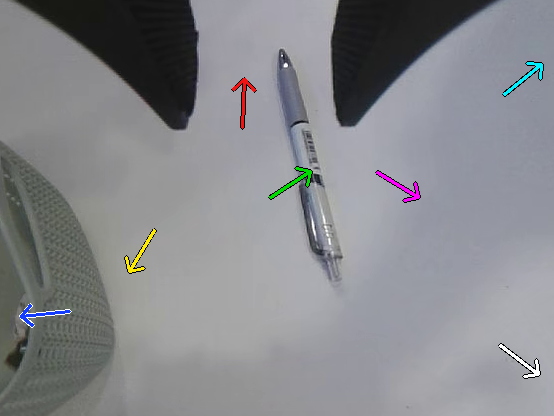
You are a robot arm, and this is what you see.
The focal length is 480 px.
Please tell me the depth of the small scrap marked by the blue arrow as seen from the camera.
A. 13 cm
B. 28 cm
B
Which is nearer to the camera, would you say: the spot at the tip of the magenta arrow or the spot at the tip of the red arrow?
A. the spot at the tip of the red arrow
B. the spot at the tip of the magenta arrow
B
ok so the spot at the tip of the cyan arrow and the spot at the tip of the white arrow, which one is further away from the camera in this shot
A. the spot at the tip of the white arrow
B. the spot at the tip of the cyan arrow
B
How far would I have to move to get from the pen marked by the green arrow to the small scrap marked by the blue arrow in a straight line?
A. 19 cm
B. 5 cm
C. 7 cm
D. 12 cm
A
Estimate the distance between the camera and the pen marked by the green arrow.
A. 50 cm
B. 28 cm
B
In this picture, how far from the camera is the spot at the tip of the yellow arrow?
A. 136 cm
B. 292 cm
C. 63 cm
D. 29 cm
D
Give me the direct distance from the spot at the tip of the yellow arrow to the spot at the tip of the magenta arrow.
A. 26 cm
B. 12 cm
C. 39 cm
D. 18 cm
D
